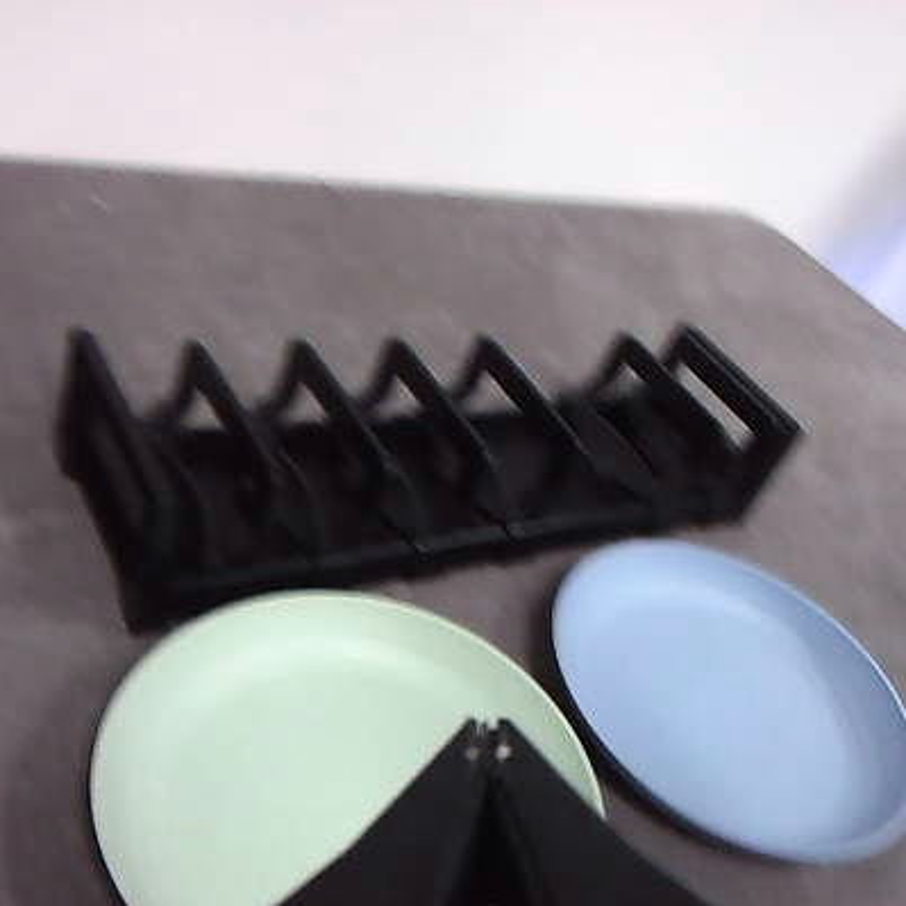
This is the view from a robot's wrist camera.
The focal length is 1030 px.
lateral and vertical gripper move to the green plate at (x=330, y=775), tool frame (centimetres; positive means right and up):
(-6, -17)
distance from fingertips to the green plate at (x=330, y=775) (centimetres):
31
